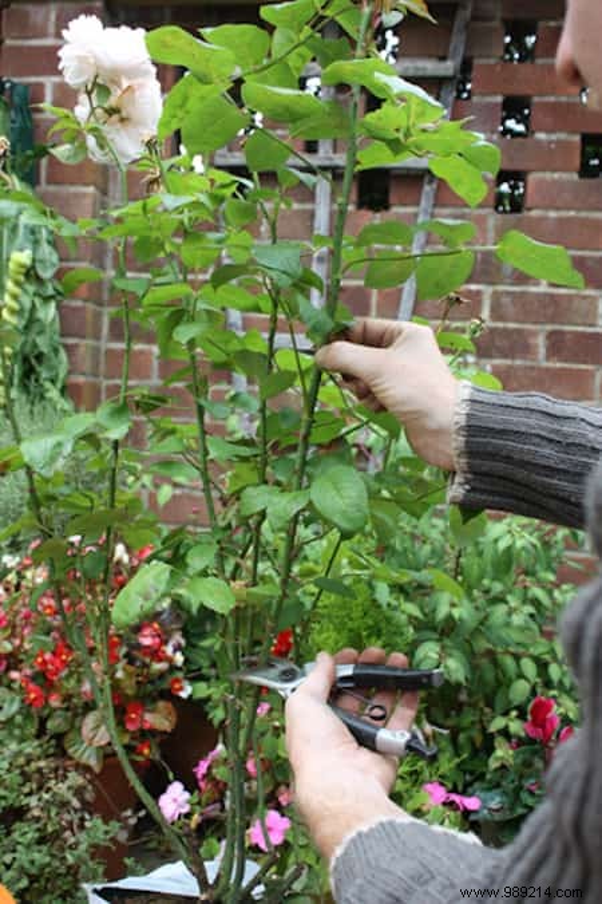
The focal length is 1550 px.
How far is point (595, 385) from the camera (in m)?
3.013
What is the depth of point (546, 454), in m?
1.653
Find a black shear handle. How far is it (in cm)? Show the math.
Position in the image: (391, 678)
Opposite edges: (337, 678), (442, 678)
Size in the image = 442 - 337 = 105 px
True size ≈ 10.0 cm
Distance from the camera = focal length × true size / size in the image = 1550 × 10.0 / 105 = 147.6 cm
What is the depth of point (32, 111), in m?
3.148
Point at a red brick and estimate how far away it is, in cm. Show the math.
Position in the image: (549, 381)
Opposite edges: (492, 371), (594, 386)
Size in the image = √((594 - 492)² + (386 - 371)²) = 103 px
True size ≈ 20.1 cm
Distance from the camera = focal length × true size / size in the image = 1550 × 20.1 / 103 = 302.5 cm
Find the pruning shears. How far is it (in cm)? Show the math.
Position in the image: (348, 683)
Opposite edges: (252, 664), (436, 750)
Size in the image = √((436 - 252)² + (750 - 664)²) = 203 px
True size ≈ 19.6 cm
Distance from the camera = focal length × true size / size in the image = 1550 × 19.6 / 203 = 149.7 cm
